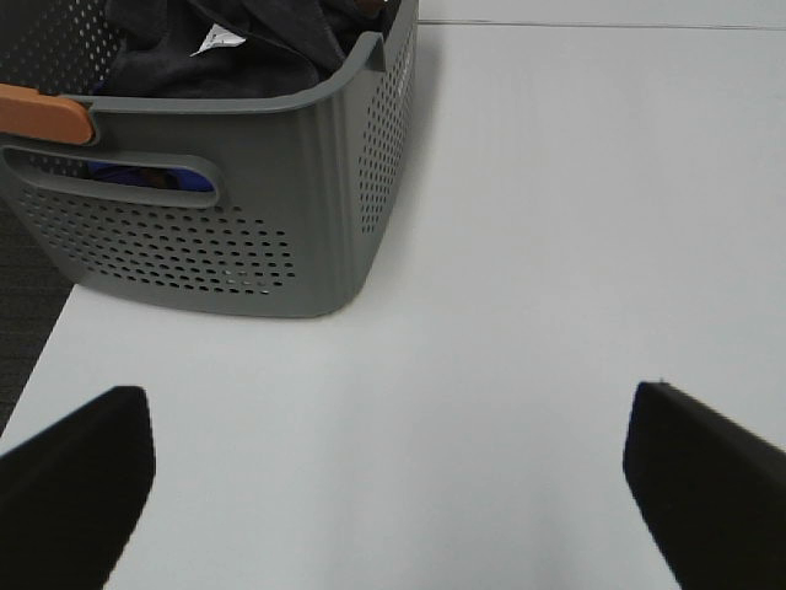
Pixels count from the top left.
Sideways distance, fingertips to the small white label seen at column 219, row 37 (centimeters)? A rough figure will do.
12 cm to the left

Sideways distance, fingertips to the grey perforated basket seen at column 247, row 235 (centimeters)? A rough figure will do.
8 cm to the left

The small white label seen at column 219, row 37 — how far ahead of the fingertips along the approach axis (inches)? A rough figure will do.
about 15 in

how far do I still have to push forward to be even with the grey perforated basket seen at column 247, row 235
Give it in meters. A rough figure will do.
about 0.24 m

